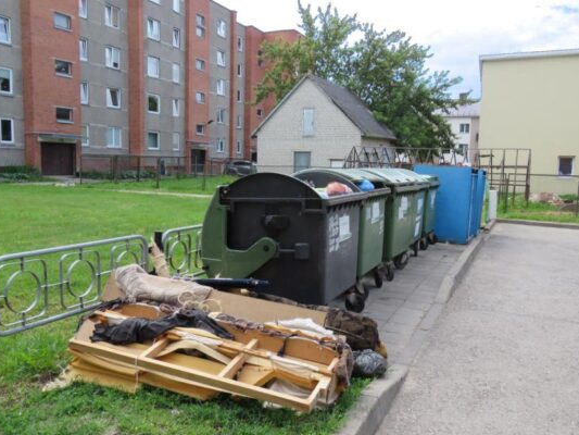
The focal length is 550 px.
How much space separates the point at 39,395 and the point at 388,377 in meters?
2.54

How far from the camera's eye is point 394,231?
7940 mm

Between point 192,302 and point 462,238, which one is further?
point 462,238

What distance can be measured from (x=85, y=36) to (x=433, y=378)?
34.8 m

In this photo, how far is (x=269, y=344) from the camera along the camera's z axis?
3.85 m

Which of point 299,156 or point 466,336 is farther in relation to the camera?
point 299,156

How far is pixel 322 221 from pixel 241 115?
48.5 meters

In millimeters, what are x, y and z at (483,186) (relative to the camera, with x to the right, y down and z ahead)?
(4878, -777, 13808)

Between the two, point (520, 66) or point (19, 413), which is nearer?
point (19, 413)

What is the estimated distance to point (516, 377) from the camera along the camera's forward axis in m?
4.74

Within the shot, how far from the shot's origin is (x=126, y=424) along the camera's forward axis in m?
3.17

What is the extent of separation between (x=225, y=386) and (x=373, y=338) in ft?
5.01

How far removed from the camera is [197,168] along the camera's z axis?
43823 mm

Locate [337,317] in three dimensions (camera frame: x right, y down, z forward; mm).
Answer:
(382, 794, 4372)

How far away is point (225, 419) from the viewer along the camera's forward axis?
329 centimetres

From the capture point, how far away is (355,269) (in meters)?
6.36

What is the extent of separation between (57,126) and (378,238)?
29150 mm

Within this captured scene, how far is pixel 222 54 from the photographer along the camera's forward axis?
48728 millimetres

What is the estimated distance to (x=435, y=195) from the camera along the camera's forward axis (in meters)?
11.5

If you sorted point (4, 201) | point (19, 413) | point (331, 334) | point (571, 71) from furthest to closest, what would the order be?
point (571, 71)
point (4, 201)
point (331, 334)
point (19, 413)

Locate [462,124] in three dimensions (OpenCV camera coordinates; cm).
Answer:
(2346, -1262, 7469)

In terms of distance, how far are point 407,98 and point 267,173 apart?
3392 centimetres

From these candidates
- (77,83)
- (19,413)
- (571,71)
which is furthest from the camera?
(77,83)
